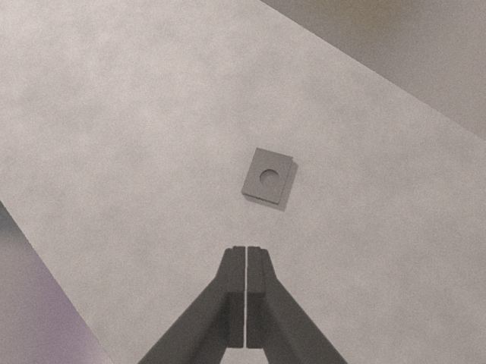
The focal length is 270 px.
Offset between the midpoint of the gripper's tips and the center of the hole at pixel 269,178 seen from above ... 4 in
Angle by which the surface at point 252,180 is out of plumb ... 90°
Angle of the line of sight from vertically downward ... 18°
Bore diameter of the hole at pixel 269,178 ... 1 in
